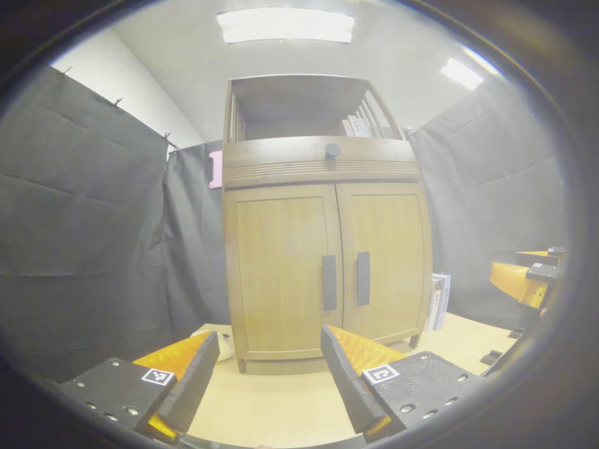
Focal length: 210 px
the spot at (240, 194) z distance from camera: 11.8in
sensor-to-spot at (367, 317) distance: 12.0in
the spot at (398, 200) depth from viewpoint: 13.2in
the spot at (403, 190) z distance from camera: 13.3in
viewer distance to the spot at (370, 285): 12.3in
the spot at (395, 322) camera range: 12.2in
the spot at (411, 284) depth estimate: 12.6in
